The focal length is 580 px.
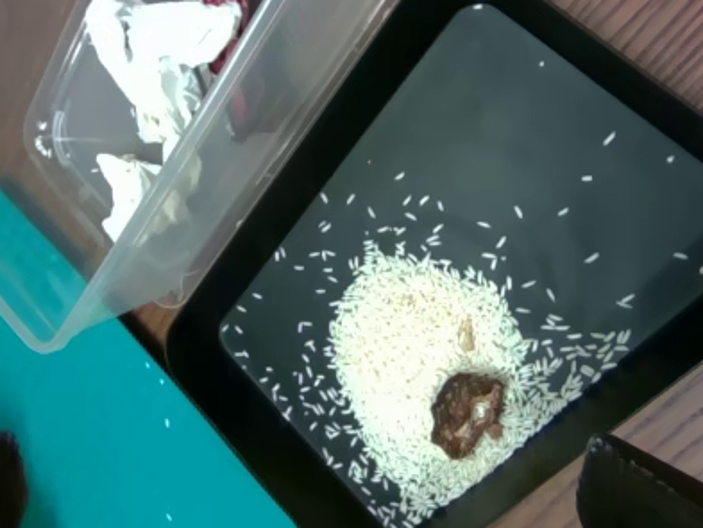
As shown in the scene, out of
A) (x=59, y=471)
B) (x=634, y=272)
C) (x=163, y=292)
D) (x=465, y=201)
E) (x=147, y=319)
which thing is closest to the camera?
(x=634, y=272)

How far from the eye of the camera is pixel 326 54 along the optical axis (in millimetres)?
284

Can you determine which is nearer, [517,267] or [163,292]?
[517,267]

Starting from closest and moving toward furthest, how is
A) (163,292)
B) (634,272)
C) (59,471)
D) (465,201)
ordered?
(634,272), (465,201), (163,292), (59,471)

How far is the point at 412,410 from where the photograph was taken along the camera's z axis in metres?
0.322

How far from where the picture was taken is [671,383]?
0.854ft

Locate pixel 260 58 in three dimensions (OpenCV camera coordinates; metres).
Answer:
(-0.038, -0.085, 0.235)

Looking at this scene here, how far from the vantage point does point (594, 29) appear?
0.261 meters

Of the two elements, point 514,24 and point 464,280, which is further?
point 464,280

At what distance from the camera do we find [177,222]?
0.288 metres

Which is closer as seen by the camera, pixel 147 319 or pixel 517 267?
pixel 517 267

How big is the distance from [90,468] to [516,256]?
359mm

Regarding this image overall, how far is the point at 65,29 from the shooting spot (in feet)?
1.219

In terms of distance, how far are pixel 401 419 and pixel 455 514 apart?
0.057 meters

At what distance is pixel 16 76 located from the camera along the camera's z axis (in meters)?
0.367

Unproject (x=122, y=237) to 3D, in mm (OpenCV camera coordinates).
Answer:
(-103, -12, 253)

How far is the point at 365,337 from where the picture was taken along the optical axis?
327 millimetres

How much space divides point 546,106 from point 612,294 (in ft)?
0.299

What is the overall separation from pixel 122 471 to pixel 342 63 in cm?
33.4

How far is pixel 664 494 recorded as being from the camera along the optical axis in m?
0.078

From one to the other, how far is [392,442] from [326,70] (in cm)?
20.5

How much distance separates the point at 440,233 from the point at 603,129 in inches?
3.43

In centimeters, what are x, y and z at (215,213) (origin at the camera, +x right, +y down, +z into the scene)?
(-7.7, -2.8, 32.1)
